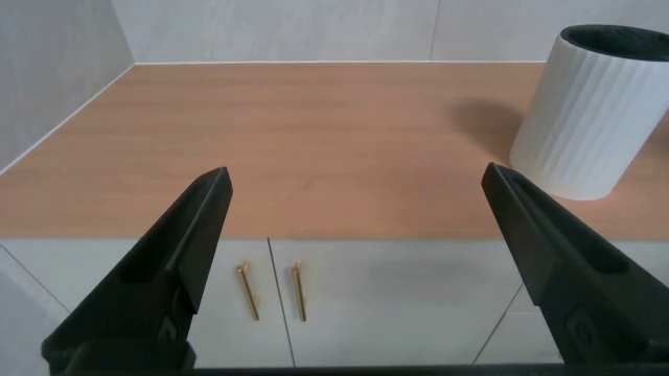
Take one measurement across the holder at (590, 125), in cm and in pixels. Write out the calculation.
True span ~ 24.1 cm
Opposite edges: (562, 196), (631, 27)
Apparent span = sqrt((631 - 562)**2 + (196 - 27)**2) = 183 px
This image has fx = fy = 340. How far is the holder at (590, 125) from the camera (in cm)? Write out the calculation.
Distance from the camera = focal length * true span / apparent span = 340 * 24.1 / 183 = 44.8 cm
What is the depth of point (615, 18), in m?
0.830
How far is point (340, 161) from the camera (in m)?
0.559
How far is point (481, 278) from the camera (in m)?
0.550
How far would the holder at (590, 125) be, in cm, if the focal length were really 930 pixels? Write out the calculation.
Distance from the camera = focal length * true span / apparent span = 930 * 24.1 / 183 = 122.5 cm
